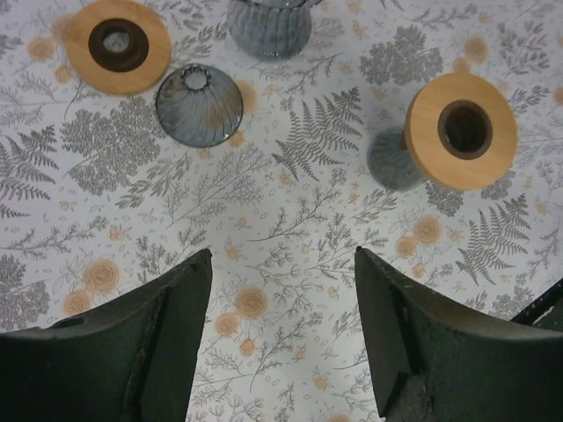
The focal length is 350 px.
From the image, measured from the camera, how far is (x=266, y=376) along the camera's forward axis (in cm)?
43.2

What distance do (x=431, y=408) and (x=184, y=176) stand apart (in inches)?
15.81

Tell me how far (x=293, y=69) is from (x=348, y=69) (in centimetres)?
7.9

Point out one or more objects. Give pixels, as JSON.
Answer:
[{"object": "glass jug", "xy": [268, 25]}]

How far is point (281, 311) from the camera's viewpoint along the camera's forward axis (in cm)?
44.1

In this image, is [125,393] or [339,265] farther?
[339,265]

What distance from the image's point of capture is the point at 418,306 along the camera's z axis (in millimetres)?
85

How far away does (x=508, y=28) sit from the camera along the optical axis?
0.53m

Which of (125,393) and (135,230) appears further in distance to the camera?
(135,230)

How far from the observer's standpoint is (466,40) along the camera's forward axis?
51.5cm

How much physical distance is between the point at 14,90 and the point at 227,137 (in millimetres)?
254

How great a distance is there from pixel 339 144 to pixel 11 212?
407mm

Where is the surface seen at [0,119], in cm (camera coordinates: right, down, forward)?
(-33.6, -10.9, 40.0)

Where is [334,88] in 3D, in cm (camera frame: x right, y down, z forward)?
(6.6, -17.0, 47.3)

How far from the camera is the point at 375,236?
469mm

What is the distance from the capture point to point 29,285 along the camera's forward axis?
393 mm

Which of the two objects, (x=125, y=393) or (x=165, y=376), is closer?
(x=125, y=393)

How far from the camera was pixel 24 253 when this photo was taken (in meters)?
0.40
